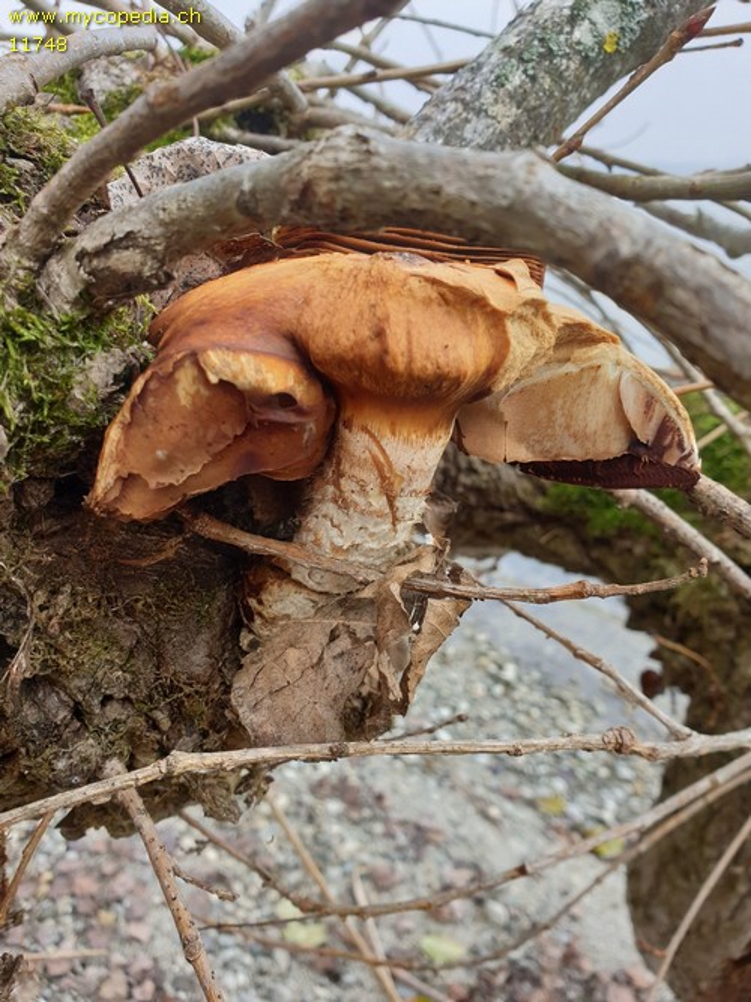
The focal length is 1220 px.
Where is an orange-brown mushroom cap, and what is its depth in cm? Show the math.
Pixel: (301, 352)
Opposite edges: (102, 451), (535, 289)
Apparent size = √((535 − 102)² + (451 − 289)²) = 462 px
Actual size ≈ 8.2 cm
Depth = focal length × actual size ÷ apparent size = 1220 × 8.2 ÷ 462 = 21.7 cm
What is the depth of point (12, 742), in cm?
26.1
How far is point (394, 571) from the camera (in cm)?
25.4
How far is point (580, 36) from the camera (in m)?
0.339
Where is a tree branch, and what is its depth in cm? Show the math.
Pixel: (637, 75)
Opposite edges: (553, 158), (714, 8)
Apparent size = √((714 − 553)² + (158 − 8)²) = 220 px
Actual size ≈ 5.1 cm
Depth = focal length × actual size ÷ apparent size = 1220 × 5.1 ÷ 220 = 28.3 cm
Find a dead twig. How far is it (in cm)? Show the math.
Pixel: (424, 583)
Opposite edges: (180, 516), (703, 574)
Apparent size = √((703 − 180)² + (574 − 516)²) = 526 px
Actual size ≈ 10.8 cm
Depth = focal length × actual size ÷ apparent size = 1220 × 10.8 ÷ 526 = 25.0 cm
